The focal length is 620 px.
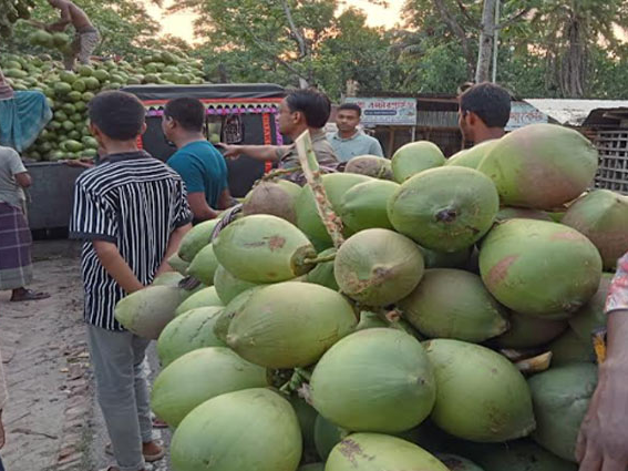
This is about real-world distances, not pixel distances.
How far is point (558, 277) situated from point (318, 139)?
2837 mm

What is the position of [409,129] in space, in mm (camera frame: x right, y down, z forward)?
(2108, -2351, 13600)

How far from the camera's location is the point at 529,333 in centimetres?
114

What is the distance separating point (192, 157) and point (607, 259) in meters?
3.09

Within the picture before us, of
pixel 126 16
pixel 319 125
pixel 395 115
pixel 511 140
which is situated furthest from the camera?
pixel 126 16

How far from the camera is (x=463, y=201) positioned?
1127mm

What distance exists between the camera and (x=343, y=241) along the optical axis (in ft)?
4.22

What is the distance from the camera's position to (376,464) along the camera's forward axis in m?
0.91

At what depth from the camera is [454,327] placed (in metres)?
1.11

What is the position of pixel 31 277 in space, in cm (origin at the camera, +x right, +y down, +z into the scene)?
(-298, 44, 664)

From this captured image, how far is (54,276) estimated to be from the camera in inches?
297

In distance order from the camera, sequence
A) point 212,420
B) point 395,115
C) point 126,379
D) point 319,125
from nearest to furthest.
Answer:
1. point 212,420
2. point 126,379
3. point 319,125
4. point 395,115

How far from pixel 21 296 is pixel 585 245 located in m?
6.53

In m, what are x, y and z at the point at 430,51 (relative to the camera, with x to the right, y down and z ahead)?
(4.15, -6.55, 21.89)

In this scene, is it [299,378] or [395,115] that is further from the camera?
[395,115]

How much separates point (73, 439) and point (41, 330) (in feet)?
7.40

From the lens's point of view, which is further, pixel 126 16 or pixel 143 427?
pixel 126 16

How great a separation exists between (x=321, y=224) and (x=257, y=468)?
0.58m

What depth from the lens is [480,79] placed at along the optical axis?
31.9 ft

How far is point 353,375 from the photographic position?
997 mm

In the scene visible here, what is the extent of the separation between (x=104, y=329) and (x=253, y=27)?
1565 cm

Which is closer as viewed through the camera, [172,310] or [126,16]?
[172,310]

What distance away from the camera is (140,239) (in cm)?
298
